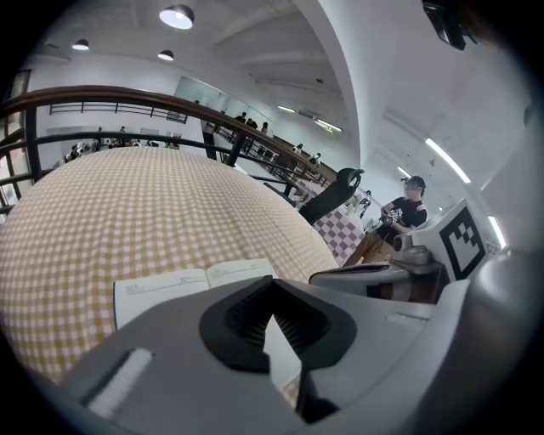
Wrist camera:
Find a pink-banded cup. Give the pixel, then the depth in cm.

not visible

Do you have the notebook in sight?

yes

